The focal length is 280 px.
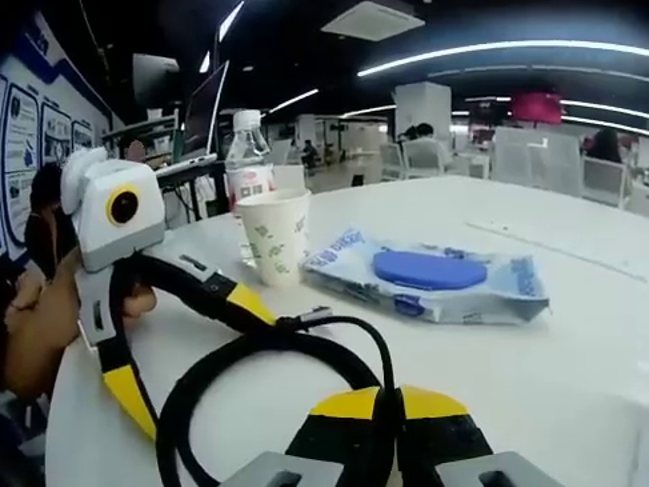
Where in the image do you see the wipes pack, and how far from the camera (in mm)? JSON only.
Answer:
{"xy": [427, 280], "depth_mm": 216}

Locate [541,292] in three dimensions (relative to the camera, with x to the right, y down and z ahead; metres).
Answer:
(0.153, 0.034, 0.156)

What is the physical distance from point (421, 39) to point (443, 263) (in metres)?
4.357

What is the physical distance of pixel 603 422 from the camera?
70mm

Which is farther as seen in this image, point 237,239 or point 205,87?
point 205,87

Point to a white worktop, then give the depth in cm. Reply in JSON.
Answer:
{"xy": [572, 271], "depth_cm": 22.4}

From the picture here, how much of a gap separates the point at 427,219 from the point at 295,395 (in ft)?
1.249

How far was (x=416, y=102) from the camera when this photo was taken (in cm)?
437.6

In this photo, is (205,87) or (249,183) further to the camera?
(205,87)

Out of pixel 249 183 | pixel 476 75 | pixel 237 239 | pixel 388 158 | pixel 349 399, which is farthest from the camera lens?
pixel 476 75

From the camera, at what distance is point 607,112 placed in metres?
2.553

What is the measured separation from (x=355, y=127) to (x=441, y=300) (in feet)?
17.451

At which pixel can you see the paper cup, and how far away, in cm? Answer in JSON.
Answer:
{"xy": [277, 238], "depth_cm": 25.3}

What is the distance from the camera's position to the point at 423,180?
908 millimetres

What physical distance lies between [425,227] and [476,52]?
15.110ft

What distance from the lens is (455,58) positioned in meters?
3.568

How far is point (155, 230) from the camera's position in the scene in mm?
189

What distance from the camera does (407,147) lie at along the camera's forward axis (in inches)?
116.01

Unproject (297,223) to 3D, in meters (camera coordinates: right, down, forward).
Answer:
(-0.024, -0.018, 0.258)

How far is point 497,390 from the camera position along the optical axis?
120 millimetres
